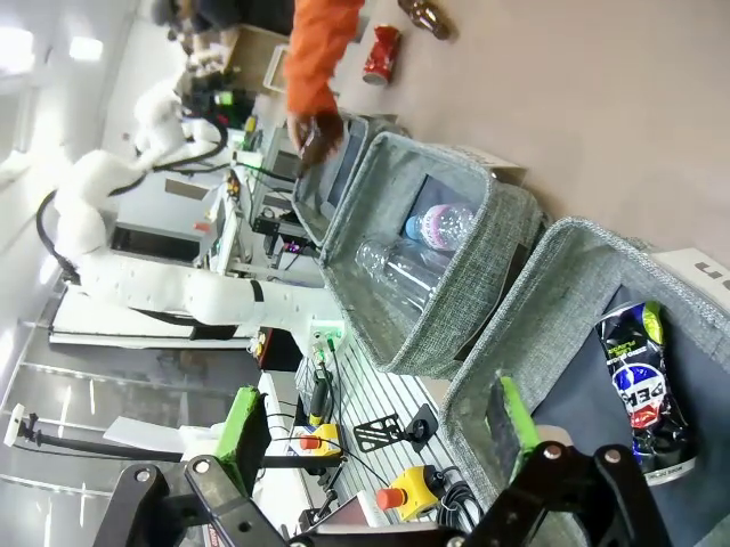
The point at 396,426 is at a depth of 711 mm.
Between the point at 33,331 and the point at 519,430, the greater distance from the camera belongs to the point at 33,331.
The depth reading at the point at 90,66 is 3283 mm.
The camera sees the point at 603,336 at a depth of 264 mm.
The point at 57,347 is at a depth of 3299 mm.
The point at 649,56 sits 284 mm from the camera.
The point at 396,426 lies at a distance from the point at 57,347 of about 4087 mm.
